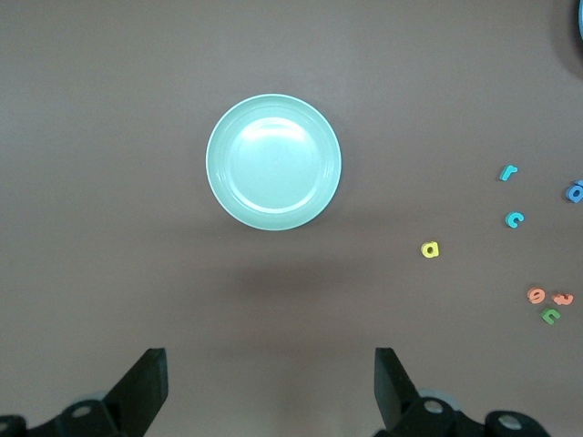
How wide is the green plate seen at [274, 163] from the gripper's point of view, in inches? That'd be about 7.7 inches.
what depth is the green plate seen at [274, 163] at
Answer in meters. 0.530 meters from the camera.
